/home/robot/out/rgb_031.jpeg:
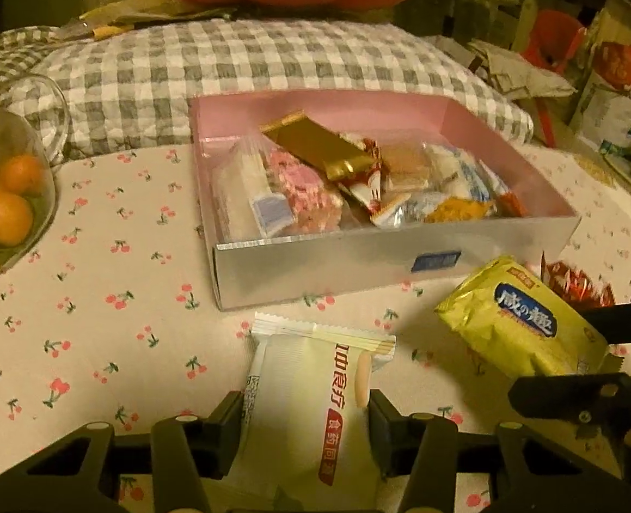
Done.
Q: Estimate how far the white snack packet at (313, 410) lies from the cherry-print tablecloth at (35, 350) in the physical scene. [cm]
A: 16.0
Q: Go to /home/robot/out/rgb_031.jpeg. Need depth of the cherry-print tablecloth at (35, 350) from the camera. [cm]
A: 18.0
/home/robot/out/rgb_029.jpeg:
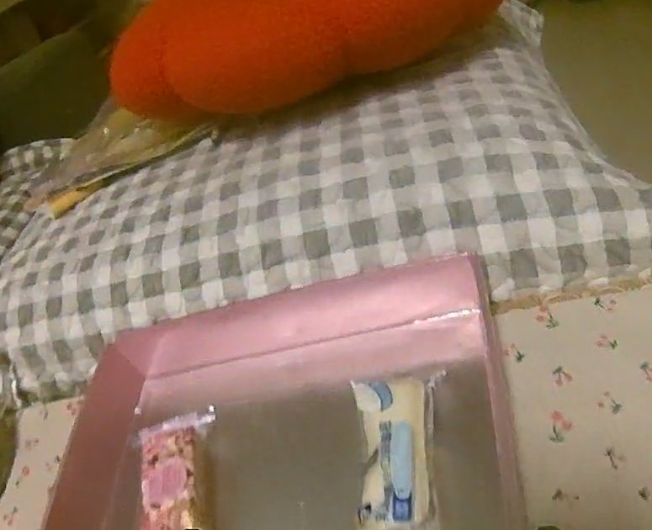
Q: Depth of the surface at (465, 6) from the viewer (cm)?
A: 46.5
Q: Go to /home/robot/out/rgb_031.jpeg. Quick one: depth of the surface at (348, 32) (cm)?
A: 40.9
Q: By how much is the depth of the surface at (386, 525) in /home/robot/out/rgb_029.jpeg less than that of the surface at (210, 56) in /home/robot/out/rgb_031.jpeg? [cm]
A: 7.9
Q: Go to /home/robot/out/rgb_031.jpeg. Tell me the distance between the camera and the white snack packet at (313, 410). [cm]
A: 13.7
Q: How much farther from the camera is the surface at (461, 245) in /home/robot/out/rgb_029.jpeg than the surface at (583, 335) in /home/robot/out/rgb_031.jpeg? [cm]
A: 21.8
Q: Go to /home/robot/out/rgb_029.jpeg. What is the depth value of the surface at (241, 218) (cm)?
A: 42.5
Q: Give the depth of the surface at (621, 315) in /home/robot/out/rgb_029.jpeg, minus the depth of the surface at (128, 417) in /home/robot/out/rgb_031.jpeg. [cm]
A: 16.9
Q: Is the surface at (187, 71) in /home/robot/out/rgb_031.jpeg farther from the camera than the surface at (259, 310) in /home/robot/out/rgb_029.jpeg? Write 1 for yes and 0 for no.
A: 0
